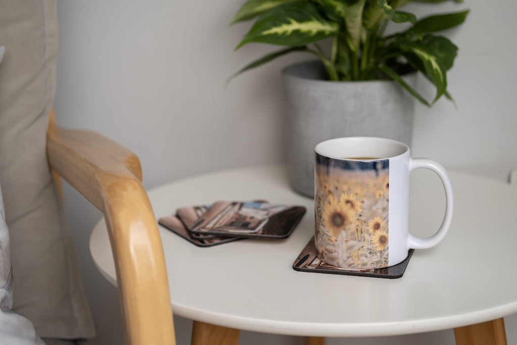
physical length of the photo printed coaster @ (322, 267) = 0.095 metres
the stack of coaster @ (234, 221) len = 0.140 metres
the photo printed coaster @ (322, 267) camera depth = 0.658 metres
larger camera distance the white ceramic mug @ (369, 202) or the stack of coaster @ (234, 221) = the stack of coaster
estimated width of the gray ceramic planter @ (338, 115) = 0.143 metres
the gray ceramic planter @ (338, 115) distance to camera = 0.805 metres
